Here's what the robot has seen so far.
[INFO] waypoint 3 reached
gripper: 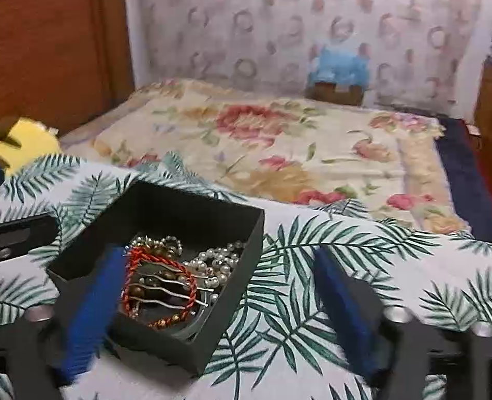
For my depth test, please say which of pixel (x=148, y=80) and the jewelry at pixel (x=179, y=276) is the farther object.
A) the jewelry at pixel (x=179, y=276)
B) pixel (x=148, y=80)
B

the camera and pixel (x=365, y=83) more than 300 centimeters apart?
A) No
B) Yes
A

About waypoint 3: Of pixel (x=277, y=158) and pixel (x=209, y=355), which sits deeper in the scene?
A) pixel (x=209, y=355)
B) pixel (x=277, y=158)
B

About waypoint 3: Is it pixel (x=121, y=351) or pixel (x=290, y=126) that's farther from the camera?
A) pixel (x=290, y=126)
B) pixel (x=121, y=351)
A

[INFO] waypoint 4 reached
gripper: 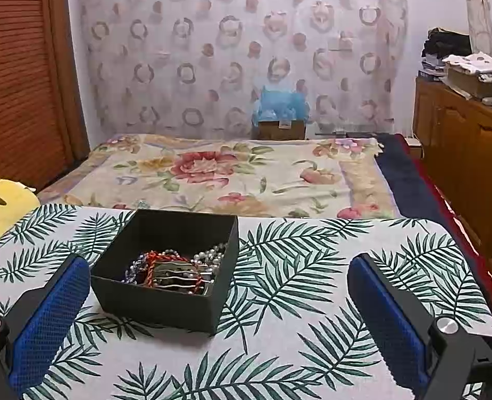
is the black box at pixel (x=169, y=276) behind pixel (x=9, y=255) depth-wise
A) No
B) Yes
A

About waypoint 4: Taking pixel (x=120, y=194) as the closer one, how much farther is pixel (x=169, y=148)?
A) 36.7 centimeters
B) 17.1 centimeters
A

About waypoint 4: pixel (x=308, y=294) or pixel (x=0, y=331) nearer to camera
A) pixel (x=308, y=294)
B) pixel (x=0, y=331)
B

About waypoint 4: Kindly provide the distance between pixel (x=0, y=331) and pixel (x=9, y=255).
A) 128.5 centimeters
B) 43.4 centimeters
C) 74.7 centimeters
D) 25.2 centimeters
B

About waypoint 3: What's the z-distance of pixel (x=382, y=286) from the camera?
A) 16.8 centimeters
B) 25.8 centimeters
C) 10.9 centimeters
B

